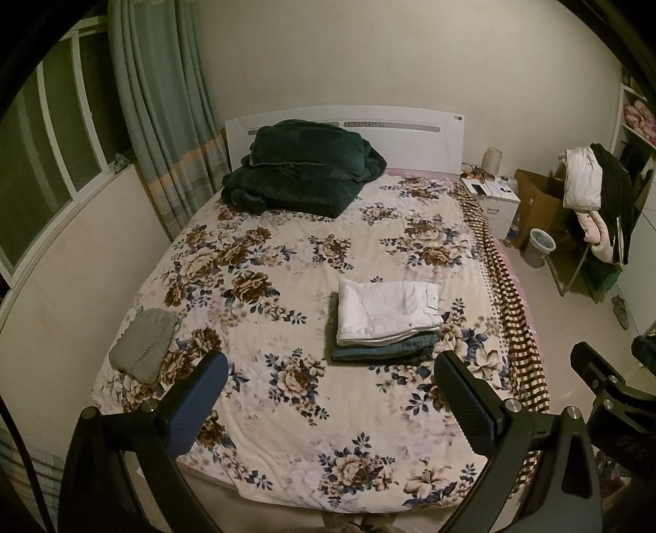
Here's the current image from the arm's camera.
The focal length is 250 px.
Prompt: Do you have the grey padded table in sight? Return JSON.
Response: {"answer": false}

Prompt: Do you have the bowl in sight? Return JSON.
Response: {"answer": false}

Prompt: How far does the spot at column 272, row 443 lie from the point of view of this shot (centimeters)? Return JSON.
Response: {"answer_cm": 55.2}

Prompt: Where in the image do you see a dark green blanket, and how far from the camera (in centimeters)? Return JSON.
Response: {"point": [299, 172], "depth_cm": 122.9}

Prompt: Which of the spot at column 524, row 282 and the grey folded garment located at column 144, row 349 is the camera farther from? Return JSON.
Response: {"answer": "spot at column 524, row 282"}

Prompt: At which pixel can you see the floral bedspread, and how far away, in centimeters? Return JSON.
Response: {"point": [287, 410], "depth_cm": 60.9}

